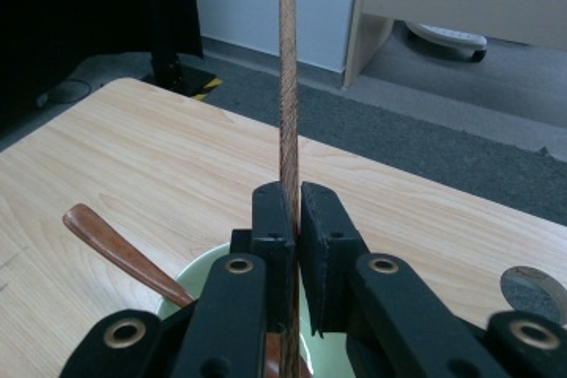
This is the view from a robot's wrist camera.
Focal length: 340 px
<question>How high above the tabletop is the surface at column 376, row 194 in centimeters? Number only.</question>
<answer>0.0</answer>
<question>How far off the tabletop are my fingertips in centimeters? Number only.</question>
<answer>17.6</answer>
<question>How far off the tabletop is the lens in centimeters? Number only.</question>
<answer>26.5</answer>
